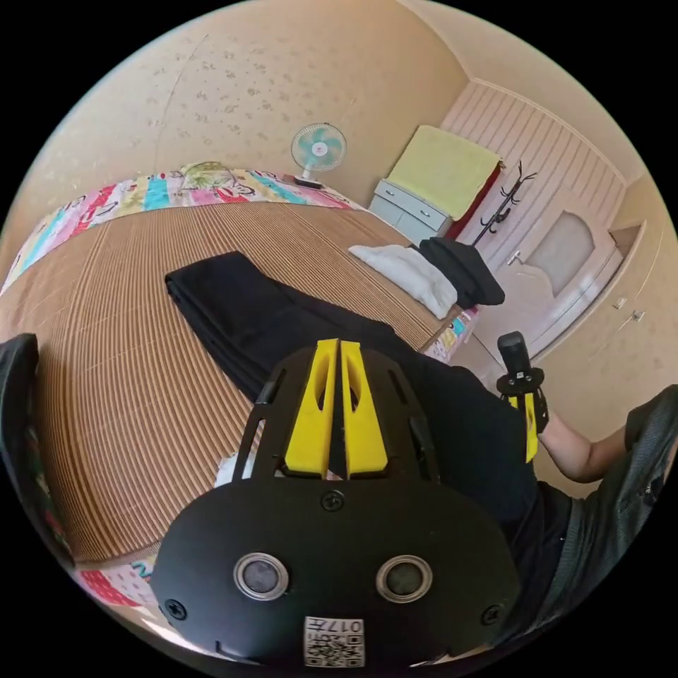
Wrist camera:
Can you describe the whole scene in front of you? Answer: I'm in a bedroom, looking over a bed covered with a brown mat, with black clothing spread across it and some white and dark folded fabric near the far edge. Beyond the bed are a small fan, a pale cabinet draped with a yellow-green cloth, a black coat rack and a door. A person's arm is on the right, next to a second black and yellow gripper.
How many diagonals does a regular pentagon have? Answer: A regular pentagon has five diagonals.
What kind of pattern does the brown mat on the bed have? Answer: It has many narrow parallel stripes, like thin slats laid side by side.
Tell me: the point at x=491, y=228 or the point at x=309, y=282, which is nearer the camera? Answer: The point at x=309, y=282.
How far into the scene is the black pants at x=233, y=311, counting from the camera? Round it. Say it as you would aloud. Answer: Twenty-eight centimetres.
